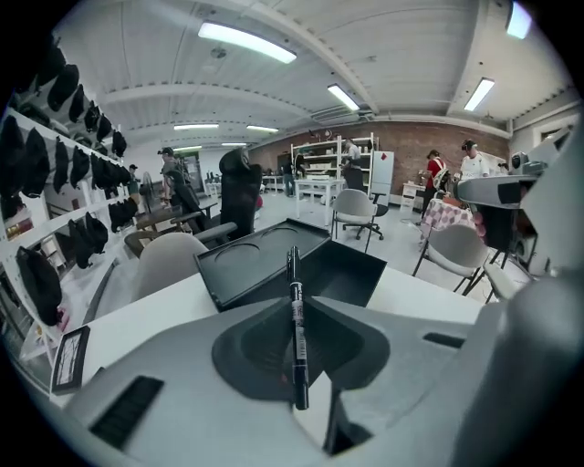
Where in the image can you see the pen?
(292, 269)

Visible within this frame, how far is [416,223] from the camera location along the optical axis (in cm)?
233.3

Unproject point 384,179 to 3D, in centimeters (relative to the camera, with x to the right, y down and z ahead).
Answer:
(233.5, -133.7, 306.7)

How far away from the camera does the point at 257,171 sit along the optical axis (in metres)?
0.767

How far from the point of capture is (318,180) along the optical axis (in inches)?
93.13

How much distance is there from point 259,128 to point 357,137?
120.17 inches

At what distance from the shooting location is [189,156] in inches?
164.85

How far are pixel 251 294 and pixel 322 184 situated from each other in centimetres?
221.8

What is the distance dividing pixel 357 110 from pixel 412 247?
373.5 cm

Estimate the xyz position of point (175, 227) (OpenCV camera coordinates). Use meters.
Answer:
(-1.633, -0.044, 1.551)

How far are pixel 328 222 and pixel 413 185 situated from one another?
105.62 inches

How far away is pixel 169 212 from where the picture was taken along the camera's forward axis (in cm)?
145.8

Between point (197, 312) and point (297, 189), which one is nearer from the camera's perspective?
point (197, 312)

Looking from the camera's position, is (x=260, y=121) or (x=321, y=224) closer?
(x=321, y=224)

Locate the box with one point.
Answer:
[342, 271]

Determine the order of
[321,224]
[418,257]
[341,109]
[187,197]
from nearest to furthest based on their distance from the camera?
1. [187,197]
2. [418,257]
3. [321,224]
4. [341,109]

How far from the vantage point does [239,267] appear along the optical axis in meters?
0.205

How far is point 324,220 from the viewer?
2.633m

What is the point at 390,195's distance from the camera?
3.452 m
